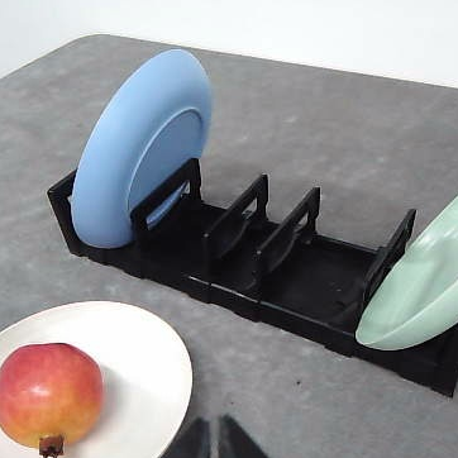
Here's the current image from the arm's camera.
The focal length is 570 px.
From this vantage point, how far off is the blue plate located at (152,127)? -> Roughly 472 millimetres.
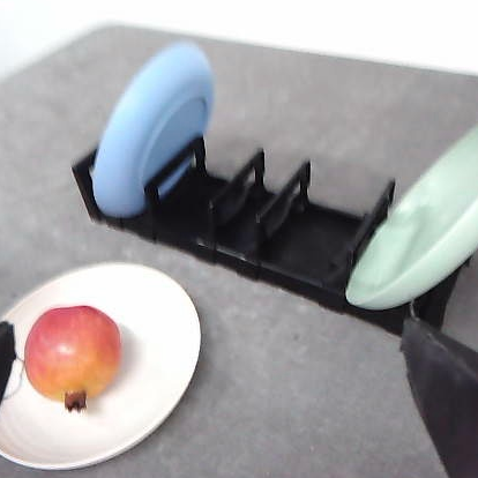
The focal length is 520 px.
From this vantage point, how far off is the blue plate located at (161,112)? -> Roughly 496 millimetres.
